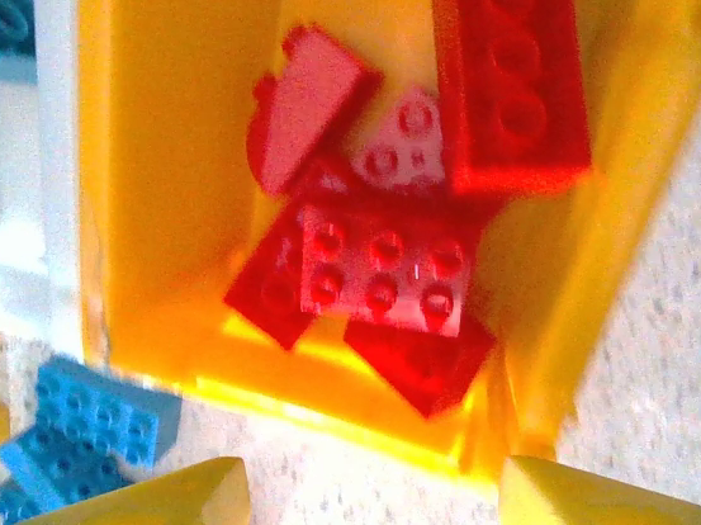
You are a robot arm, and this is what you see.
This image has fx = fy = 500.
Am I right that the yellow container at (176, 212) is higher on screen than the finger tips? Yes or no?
Yes
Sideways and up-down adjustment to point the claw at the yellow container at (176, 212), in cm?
left 5.5 and up 3.2
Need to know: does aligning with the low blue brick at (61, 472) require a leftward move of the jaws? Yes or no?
Yes
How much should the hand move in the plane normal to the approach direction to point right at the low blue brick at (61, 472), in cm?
left 14.8 and down 10.7
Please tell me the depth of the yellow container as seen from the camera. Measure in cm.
13.9
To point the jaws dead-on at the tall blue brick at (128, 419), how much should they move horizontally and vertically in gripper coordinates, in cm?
left 10.8 and down 7.5
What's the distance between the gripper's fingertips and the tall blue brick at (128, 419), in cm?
16.9
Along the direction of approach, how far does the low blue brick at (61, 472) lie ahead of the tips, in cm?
10.5
